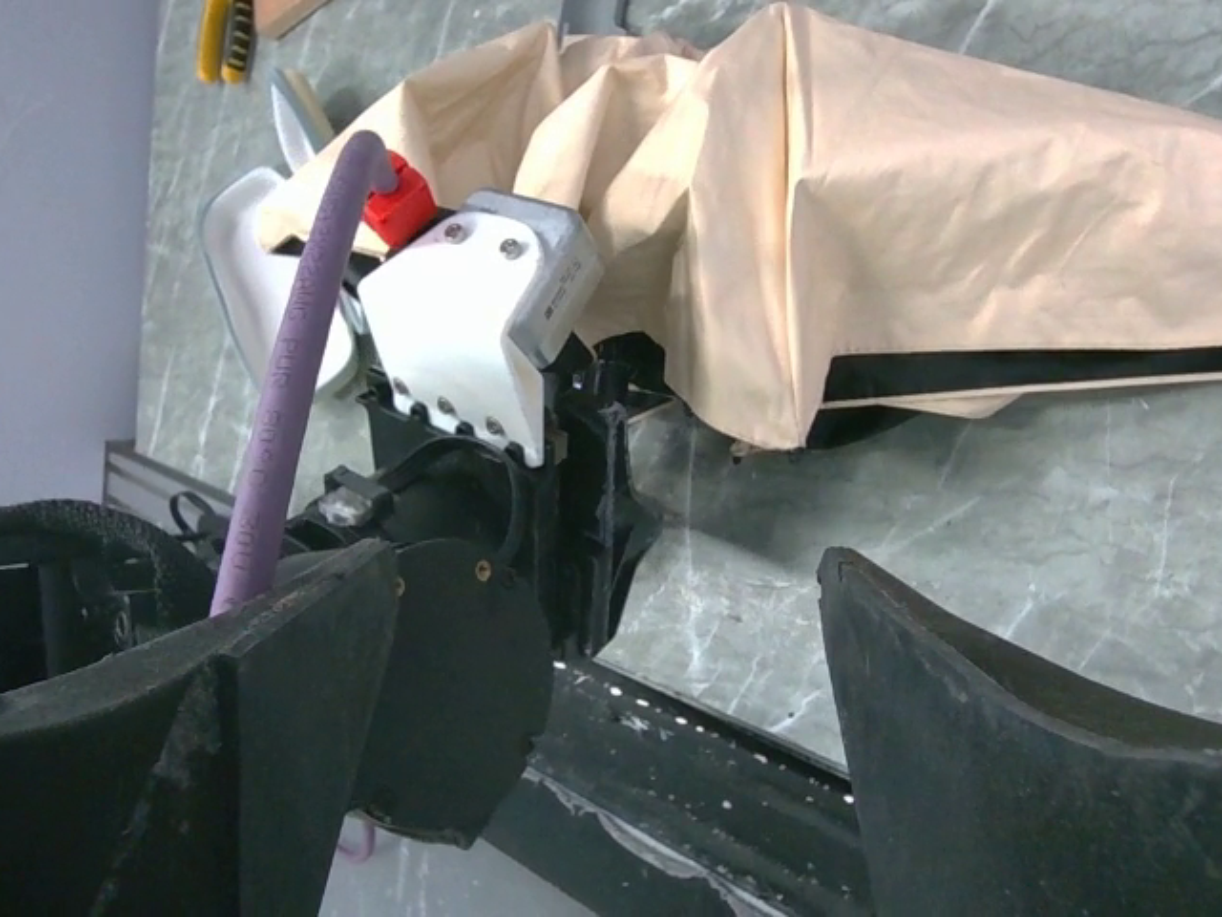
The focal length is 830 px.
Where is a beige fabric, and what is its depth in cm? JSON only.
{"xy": [854, 191], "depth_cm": 23.3}
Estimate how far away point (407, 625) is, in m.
0.157
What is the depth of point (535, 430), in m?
0.231
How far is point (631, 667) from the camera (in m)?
0.399
